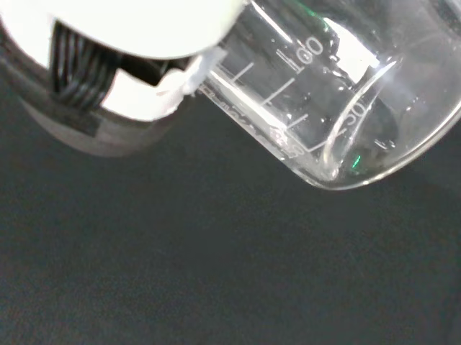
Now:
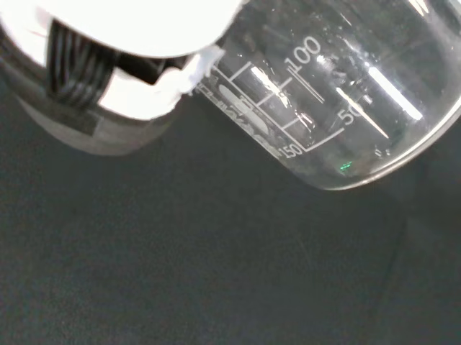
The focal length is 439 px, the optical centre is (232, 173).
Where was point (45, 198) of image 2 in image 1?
[64, 214]
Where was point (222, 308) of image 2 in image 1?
[263, 330]
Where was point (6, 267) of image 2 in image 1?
[25, 288]
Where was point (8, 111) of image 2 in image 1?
[25, 130]
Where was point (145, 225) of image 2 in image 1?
[169, 239]
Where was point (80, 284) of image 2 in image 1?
[102, 305]
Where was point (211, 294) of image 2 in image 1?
[248, 314]
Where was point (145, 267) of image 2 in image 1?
[171, 284]
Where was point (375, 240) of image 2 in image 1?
[444, 247]
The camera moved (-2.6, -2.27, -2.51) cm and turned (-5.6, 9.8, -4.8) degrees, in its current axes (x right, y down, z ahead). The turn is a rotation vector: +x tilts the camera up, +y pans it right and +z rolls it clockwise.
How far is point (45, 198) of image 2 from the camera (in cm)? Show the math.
In image 1: (64, 214)
Lens distortion: small
Corrected for the turn = (64, 214) rotated by (5.6, -9.8, 4.8) degrees = (-30, 154)
Shift in x = -30 - 45 = -75 px
Pixels from centre = -30 - 232 = -262 px
Depth = (focal length * move right - pixels from centre * move ahead) / shift = (439 * (-2.6) - (-262) * (-2.51)) / (-75) = (-1141.4 - 657.62) / (-75) = -1799.02 / (-75) = 24.0 cm
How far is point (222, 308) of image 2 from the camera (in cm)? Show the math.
In image 1: (263, 330)
Lens distortion: small
Corrected for the turn = (263, 330) rotated by (5.6, -9.8, 4.8) degrees = (177, 283)
Shift in x = 177 - 222 = -45 px
Pixels from centre = 177 - 232 = -55 px
Depth = (focal length * move right - pixels from centre * move ahead) / shift = (439 * (-2.6) - (-55) * (-2.51)) / (-45) = (-1141.4 - 138.05) / (-45) = -1279.45 / (-45) = 28.4 cm
